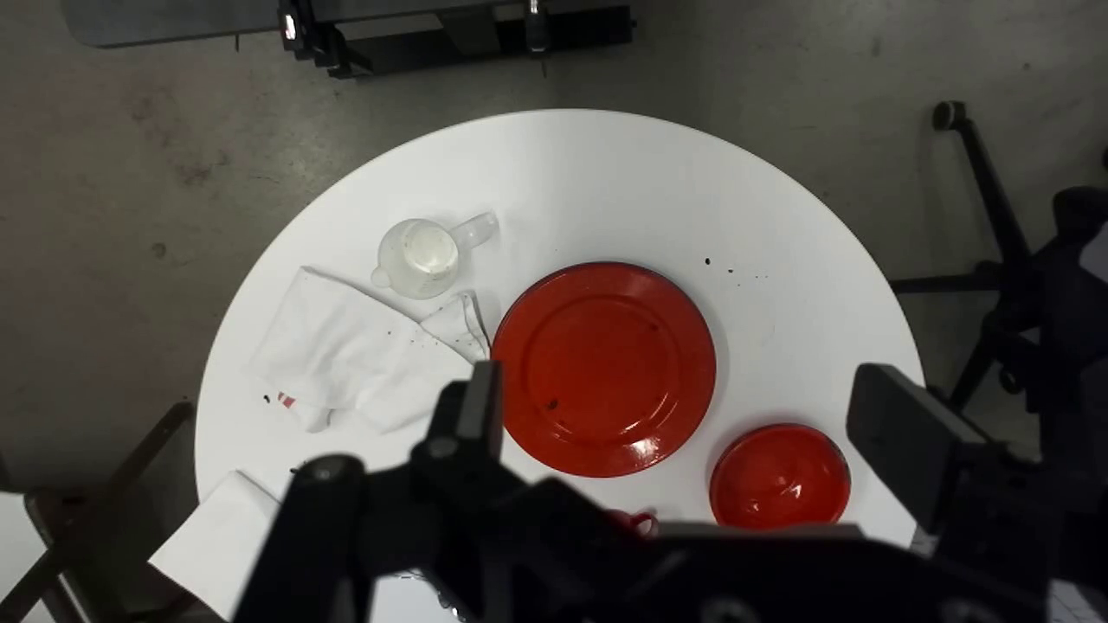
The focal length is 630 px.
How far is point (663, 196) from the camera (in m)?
0.708
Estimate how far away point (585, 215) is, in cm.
71.5
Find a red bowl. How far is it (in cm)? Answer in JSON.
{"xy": [779, 477], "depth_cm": 76.7}
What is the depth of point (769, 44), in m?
1.377
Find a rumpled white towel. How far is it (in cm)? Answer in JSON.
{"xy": [355, 347], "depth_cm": 74.9}
